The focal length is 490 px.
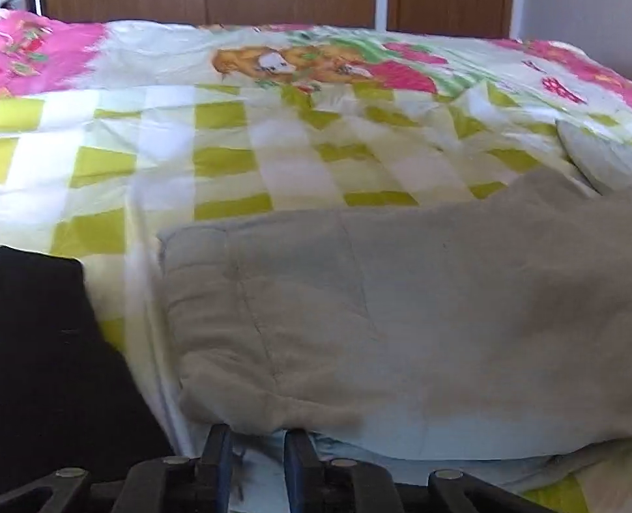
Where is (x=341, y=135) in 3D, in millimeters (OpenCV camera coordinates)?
(28, -126, 493)

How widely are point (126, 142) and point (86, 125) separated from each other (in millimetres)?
54

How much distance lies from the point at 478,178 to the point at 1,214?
394 mm

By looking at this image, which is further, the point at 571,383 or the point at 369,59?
the point at 369,59

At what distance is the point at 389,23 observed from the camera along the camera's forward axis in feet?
9.26

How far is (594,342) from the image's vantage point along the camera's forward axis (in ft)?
0.72

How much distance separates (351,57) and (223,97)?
0.37m

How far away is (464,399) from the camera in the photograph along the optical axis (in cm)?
17.8

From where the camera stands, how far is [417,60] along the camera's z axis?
2.768ft

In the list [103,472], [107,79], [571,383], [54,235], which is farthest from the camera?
[107,79]

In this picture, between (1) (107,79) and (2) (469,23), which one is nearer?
(1) (107,79)

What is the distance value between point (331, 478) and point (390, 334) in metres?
0.11

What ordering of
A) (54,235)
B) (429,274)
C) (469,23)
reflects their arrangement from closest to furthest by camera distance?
(429,274), (54,235), (469,23)

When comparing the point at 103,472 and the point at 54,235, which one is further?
the point at 54,235

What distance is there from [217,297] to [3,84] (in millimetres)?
641

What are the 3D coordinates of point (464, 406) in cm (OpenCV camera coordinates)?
(5.8, 5.5, 17.4)

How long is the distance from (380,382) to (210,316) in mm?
80

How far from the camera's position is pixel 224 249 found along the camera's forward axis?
24.0cm

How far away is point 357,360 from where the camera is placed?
0.608ft

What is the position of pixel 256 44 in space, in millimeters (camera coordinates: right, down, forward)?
(-110, -440, 930)

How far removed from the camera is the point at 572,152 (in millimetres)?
521

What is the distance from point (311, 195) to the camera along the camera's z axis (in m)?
0.37

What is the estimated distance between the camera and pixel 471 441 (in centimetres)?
16.3
